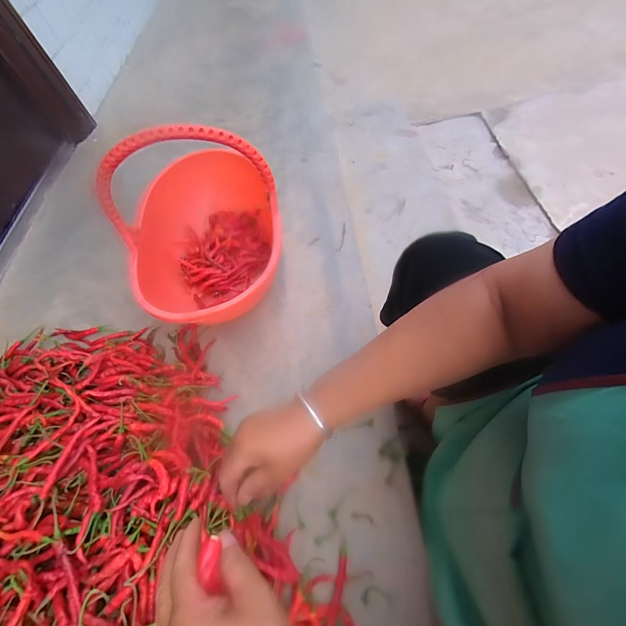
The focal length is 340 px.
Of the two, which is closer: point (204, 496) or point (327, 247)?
point (204, 496)

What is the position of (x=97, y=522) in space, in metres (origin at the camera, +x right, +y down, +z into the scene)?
(-0.337, 0.327, 0.527)

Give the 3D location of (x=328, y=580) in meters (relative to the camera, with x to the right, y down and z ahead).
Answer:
(0.022, 0.390, 0.491)

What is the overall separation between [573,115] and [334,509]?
1.668 meters

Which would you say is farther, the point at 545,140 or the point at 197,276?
the point at 545,140

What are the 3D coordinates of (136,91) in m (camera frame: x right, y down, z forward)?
(-0.827, -1.036, 1.576)

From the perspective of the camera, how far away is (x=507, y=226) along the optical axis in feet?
3.918

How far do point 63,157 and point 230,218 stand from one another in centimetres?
91.9

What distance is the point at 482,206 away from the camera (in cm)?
124.0

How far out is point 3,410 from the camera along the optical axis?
0.646 meters

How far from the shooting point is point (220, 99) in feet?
4.409

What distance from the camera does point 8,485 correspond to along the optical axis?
561 mm

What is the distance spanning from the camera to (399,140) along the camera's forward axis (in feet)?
4.394

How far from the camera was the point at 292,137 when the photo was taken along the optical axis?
1.213 m

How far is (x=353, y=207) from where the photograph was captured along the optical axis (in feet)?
3.468

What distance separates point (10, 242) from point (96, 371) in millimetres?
706

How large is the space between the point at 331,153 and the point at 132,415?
3.626ft

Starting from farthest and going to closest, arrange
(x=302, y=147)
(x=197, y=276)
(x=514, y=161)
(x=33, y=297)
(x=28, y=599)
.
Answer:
(x=514, y=161) > (x=302, y=147) > (x=33, y=297) > (x=197, y=276) > (x=28, y=599)

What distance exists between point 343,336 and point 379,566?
394 mm

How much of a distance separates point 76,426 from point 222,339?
310mm

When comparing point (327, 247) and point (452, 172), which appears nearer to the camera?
point (327, 247)

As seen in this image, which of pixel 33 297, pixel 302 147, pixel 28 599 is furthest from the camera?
pixel 302 147

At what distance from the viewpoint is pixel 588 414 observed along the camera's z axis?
19.1 centimetres
